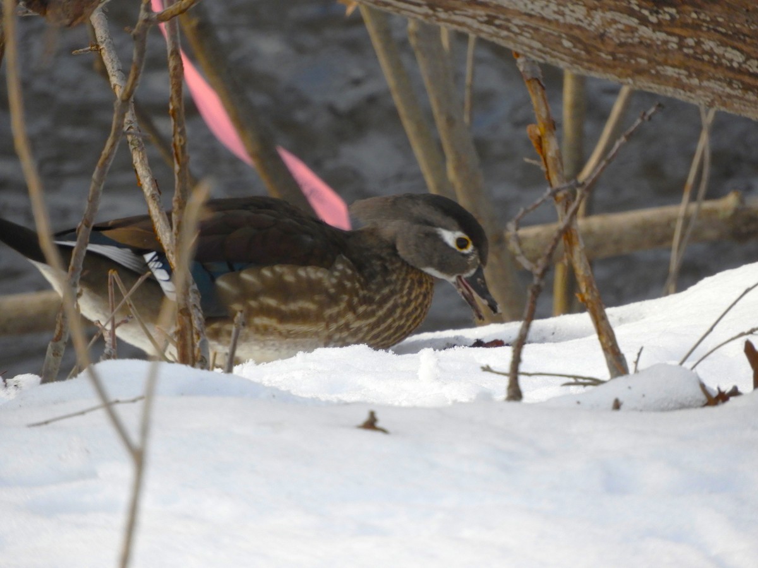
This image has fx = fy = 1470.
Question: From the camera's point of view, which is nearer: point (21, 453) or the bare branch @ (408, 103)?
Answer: point (21, 453)

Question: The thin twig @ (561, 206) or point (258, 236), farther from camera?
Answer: point (258, 236)

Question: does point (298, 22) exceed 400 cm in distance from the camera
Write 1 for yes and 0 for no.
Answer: 0

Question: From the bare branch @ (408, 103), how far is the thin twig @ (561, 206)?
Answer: about 63 cm

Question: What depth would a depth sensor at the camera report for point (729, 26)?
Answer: about 90 cm

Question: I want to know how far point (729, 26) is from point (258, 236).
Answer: about 51 cm

